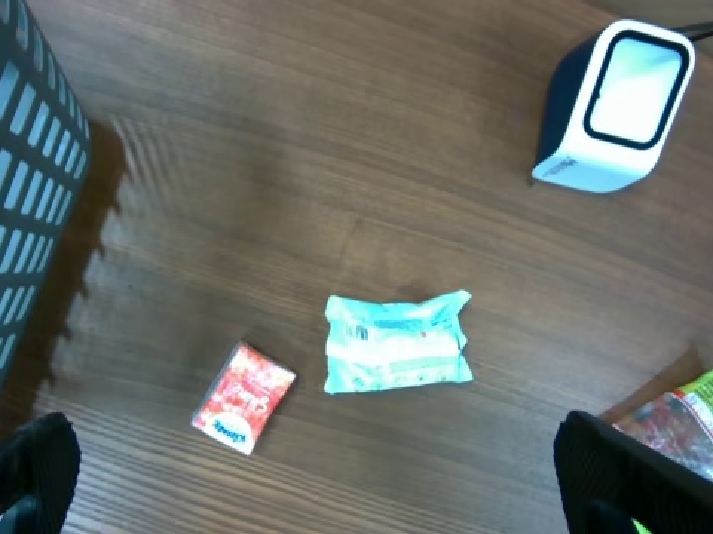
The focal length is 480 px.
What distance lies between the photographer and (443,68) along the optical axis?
454 mm

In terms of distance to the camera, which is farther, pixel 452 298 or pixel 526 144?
pixel 526 144

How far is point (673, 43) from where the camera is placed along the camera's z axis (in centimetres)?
40.3

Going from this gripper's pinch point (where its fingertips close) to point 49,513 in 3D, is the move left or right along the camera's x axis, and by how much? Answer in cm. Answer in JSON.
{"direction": "left", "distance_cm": 4.7}

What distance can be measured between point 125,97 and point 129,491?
324mm

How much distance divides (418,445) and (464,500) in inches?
2.61

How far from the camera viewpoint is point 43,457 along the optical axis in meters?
0.080

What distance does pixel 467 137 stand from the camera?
455 mm

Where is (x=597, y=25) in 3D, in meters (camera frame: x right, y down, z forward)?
(0.238, -0.239, 0.494)

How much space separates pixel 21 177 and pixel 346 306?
239 millimetres

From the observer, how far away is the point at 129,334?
14.88 inches

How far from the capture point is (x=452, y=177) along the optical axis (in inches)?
17.69

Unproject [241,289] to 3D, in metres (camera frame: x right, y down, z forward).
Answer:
(-0.097, 0.019, 0.400)

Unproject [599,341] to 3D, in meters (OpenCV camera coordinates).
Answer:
(0.229, 0.071, 0.474)

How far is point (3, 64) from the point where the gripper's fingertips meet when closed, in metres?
0.220

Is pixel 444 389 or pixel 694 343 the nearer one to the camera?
pixel 444 389

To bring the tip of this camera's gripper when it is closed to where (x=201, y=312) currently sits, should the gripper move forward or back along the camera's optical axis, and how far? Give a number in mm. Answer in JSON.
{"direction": "forward", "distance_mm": 297}

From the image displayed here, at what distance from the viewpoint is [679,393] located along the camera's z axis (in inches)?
18.52

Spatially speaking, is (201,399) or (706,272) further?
(706,272)

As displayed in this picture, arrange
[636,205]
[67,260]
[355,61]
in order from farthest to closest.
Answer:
1. [636,205]
2. [355,61]
3. [67,260]

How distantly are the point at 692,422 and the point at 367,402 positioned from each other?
299 millimetres

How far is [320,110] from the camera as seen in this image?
16.71 inches

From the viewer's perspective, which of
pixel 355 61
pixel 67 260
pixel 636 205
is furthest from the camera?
pixel 636 205

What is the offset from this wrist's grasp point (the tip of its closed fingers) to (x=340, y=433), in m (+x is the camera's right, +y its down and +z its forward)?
(-0.006, 0.109, 0.318)

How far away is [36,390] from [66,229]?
131mm

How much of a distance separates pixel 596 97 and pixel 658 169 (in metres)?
0.151

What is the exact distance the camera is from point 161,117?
0.393 metres
